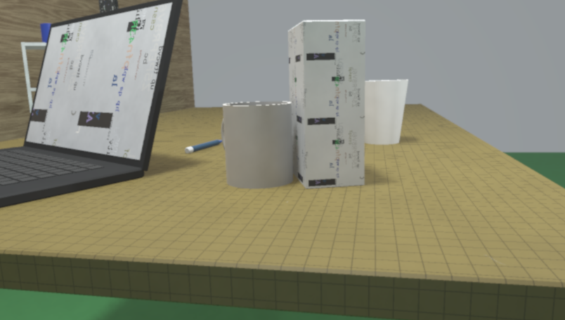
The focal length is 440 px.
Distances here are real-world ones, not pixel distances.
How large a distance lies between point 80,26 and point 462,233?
640mm

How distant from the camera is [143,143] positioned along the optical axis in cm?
53.7

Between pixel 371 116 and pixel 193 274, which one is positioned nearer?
pixel 193 274

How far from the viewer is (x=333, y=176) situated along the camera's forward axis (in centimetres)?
45.7

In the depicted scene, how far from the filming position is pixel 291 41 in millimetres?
490

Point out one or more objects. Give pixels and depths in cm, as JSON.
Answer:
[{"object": "pen", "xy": [202, 146], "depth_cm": 72.9}, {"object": "laptop", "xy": [90, 106], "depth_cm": 63.2}, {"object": "box", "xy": [327, 102], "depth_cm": 44.3}, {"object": "cup", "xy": [384, 110], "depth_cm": 72.0}]

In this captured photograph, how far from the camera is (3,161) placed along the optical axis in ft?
1.980

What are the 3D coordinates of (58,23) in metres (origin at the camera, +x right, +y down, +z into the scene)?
(-0.378, -0.230, 0.749)

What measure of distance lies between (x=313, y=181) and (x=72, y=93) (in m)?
0.432

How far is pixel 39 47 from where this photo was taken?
2127 mm

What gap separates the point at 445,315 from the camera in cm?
25.4

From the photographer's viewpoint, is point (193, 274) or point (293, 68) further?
point (293, 68)

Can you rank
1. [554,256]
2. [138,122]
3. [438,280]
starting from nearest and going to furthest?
[438,280], [554,256], [138,122]

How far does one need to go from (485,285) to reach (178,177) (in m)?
0.372

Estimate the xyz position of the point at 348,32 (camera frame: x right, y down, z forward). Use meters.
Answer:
(0.065, -0.125, 0.434)

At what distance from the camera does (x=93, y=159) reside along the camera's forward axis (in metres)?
0.601

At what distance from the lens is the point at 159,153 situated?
708mm

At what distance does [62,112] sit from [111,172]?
243 millimetres
